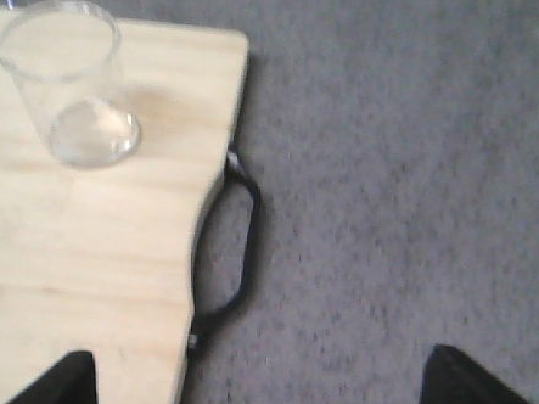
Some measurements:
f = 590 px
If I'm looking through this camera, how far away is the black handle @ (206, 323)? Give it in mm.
243
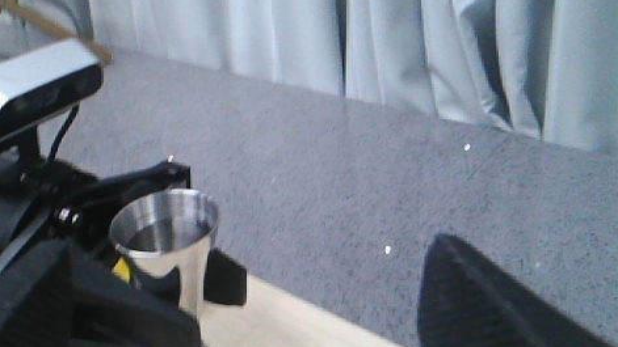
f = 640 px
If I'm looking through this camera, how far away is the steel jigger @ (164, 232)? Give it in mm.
282
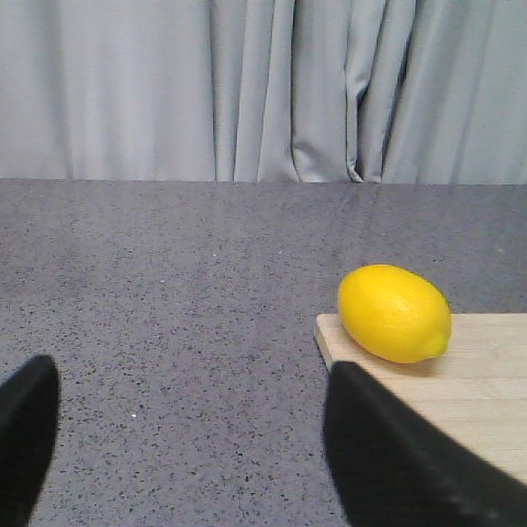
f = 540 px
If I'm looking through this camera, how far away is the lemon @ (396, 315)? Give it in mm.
381
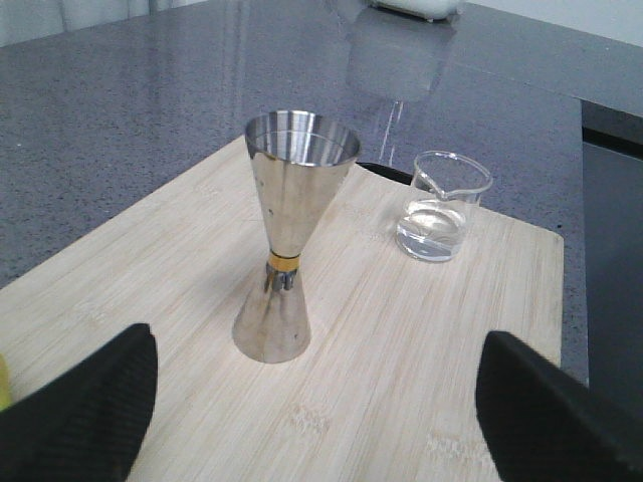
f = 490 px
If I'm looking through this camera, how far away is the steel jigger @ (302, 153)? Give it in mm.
216
